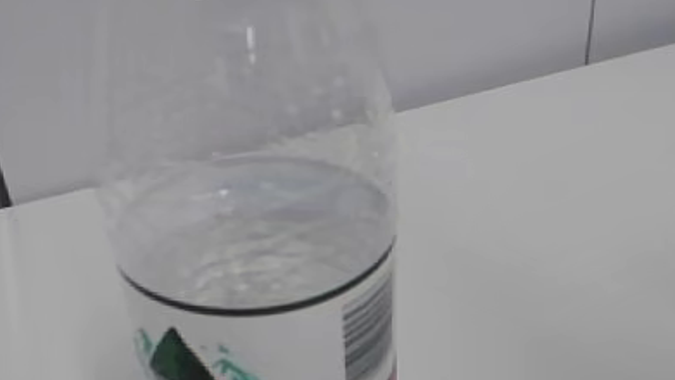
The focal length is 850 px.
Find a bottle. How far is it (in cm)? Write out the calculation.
Pixel: (247, 192)
Opposite edges: (124, 283), (391, 281)
Apparent size = sqrt((391 - 124)^2 + (283 - 281)^2) = 267 px
Real size ≈ 5.3 cm
Distance from the camera = focal length * real size / apparent size = 850 * 5.3 / 267 = 16.9 cm
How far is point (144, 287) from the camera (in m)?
0.162
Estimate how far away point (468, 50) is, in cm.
53.8
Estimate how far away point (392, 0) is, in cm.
49.7
